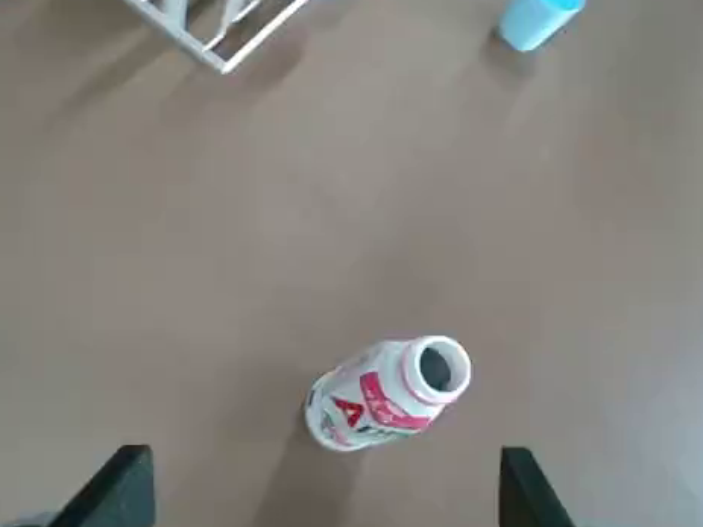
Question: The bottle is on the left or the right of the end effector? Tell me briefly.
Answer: Confirmed: right.

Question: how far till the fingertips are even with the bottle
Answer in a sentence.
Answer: It's 7.6 inches.

